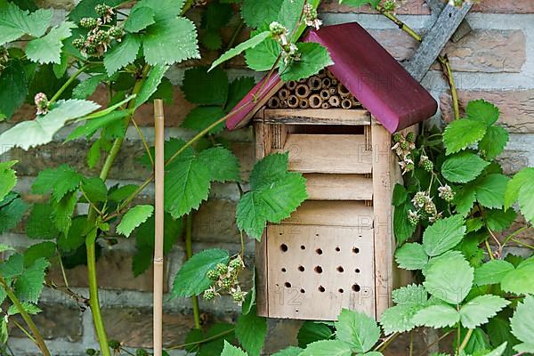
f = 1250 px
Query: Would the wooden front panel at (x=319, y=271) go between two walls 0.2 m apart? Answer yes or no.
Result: yes
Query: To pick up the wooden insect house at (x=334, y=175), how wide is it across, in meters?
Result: approximately 0.2 m
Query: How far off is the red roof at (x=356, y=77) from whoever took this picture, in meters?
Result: approximately 1.2 m
